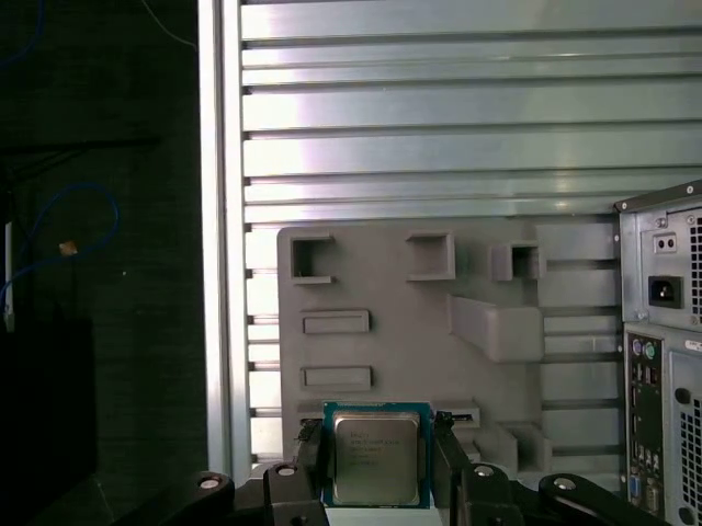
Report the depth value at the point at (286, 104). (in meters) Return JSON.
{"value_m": 0.378}
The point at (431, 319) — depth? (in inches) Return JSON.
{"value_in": 14.4}
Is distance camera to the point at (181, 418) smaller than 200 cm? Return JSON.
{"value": true}
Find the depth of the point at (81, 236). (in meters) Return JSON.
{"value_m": 1.239}
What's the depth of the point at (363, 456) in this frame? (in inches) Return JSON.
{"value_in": 5.6}
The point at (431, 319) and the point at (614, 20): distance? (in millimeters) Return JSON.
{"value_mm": 303}
